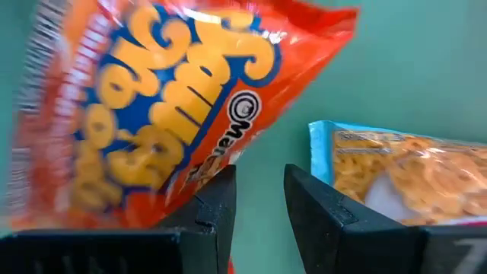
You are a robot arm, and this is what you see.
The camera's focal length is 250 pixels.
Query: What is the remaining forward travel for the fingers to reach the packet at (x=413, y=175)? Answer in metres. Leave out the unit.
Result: 0.010
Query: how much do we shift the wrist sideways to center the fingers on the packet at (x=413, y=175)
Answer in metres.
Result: 0.073 to the right
